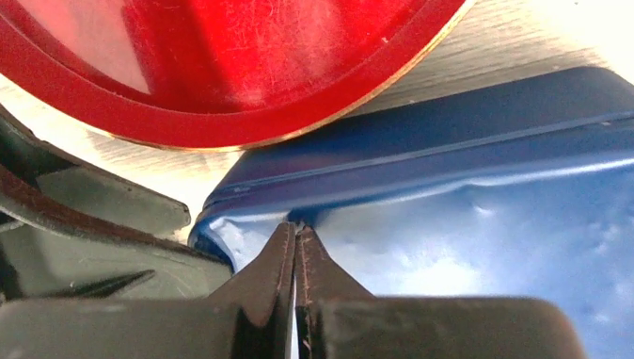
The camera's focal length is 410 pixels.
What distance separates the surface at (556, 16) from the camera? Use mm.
162 millimetres

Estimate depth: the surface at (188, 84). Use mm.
207 millimetres

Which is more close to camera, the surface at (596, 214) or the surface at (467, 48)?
the surface at (596, 214)

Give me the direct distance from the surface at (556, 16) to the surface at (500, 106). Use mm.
43 millimetres

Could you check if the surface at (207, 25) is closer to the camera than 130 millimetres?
no

